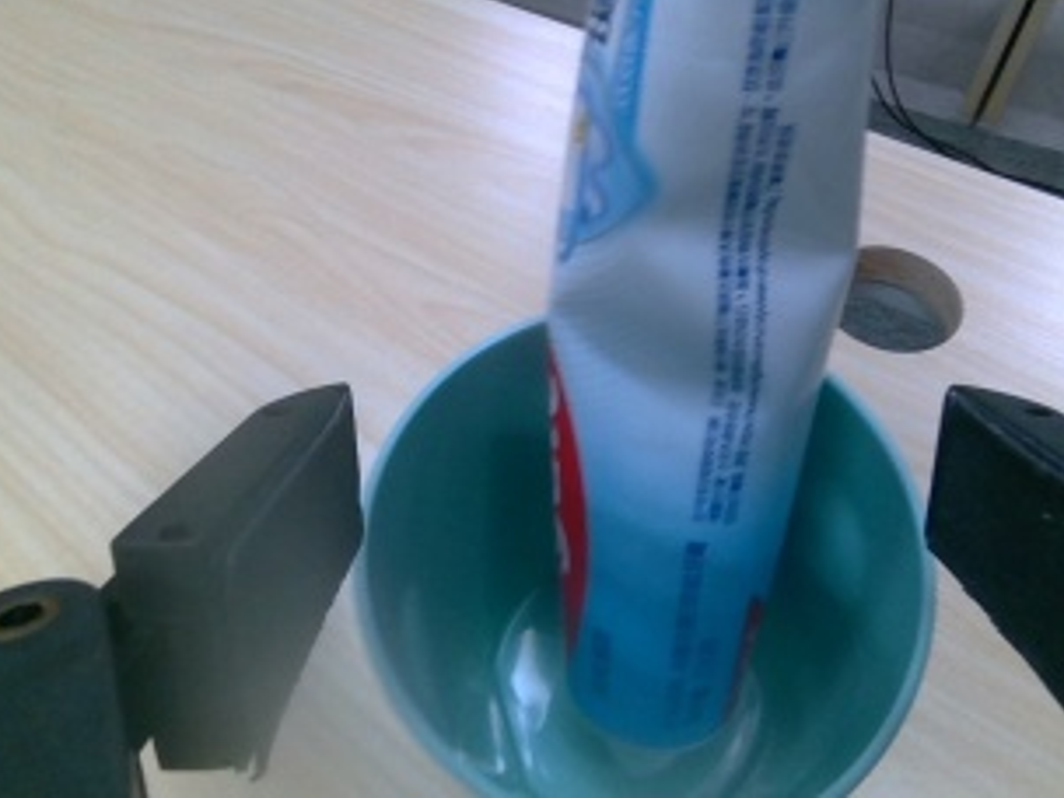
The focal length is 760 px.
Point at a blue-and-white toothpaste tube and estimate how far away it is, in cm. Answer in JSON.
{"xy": [719, 120], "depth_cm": 10.3}
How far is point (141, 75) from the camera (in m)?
0.373
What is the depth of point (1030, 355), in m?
0.250
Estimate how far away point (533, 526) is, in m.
0.175
